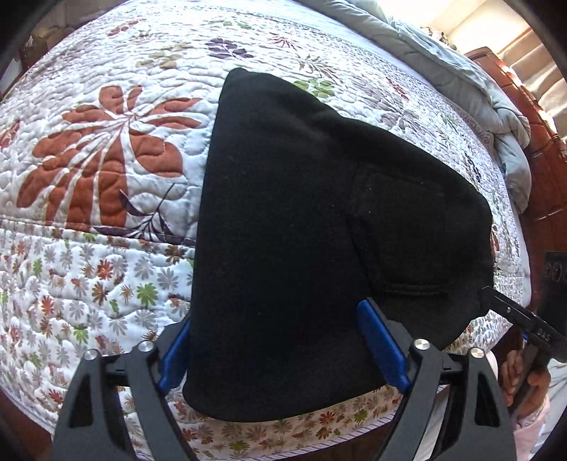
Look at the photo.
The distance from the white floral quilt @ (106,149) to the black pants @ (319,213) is 0.163 m.
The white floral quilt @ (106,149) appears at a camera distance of 0.113 m.
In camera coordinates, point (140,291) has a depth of 0.109 m.
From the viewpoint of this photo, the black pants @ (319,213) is 0.118 m away.
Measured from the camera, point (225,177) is 0.103 m away.
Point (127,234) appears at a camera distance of 0.114 m.
